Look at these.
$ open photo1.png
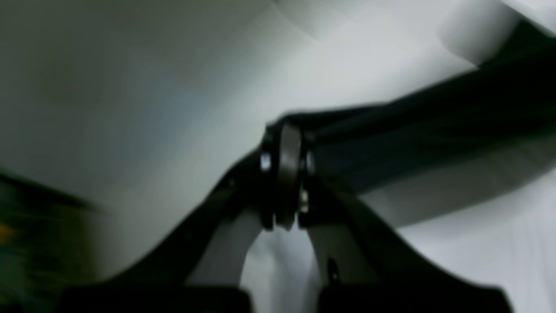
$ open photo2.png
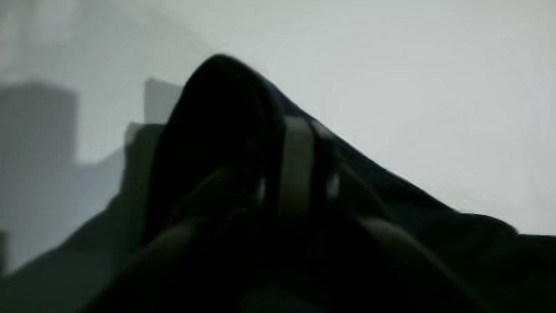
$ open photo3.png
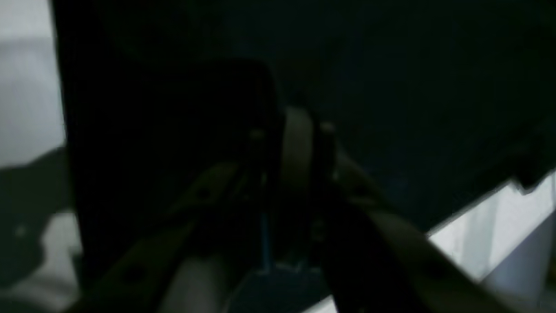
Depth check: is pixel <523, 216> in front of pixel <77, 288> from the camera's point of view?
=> Nope
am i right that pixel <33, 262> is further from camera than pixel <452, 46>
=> Nope
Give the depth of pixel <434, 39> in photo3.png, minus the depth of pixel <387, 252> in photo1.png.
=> 24.8 centimeters
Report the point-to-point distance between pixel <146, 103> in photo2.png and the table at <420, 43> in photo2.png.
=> 21.8 centimeters
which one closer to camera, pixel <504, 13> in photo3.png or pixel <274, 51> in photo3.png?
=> Pixel <274, 51> in photo3.png
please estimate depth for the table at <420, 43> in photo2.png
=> 29.9 centimeters
